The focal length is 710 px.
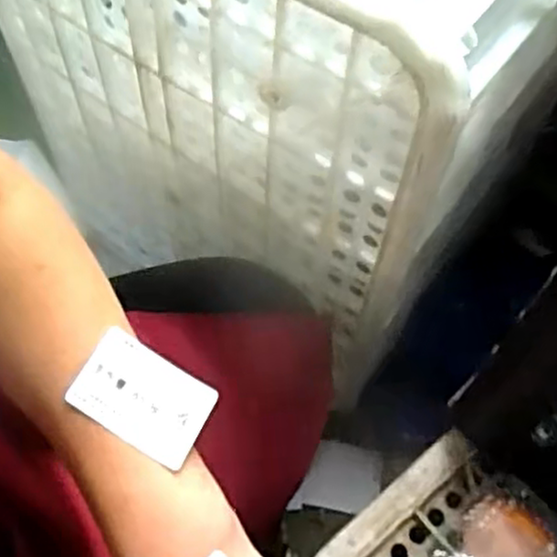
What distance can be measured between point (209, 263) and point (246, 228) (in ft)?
0.286

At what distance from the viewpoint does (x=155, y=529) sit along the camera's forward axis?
31.9 cm

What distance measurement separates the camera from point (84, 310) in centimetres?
33.9

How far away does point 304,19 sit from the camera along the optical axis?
0.362 meters

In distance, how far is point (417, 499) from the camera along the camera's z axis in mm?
500

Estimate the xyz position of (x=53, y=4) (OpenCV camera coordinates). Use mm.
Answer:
(-163, -198, 488)

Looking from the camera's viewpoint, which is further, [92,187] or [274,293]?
[92,187]

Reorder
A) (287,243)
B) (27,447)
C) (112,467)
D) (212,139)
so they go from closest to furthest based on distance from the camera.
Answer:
(112,467) < (27,447) < (212,139) < (287,243)

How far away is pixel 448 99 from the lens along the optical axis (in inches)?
13.34

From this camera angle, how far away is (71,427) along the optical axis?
32.6 cm

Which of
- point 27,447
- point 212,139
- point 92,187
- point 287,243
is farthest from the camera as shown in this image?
point 92,187

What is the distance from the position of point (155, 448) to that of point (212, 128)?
24.2 cm

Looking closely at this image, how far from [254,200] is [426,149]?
18.6 cm

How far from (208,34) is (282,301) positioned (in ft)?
0.576

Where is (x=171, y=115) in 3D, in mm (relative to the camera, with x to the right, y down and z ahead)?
(-79, -120, 511)

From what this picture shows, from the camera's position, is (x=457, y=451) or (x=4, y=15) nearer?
(x=457, y=451)

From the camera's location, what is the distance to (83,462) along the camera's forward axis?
32.4 cm

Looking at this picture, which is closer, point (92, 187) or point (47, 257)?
point (47, 257)

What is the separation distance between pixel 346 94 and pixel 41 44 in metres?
0.307

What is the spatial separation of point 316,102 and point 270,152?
7.5 centimetres

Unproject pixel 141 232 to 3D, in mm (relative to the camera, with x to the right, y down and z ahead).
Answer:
(-141, -48, 728)

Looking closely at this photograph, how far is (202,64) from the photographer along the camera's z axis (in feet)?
1.451

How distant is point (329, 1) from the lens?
0.334m
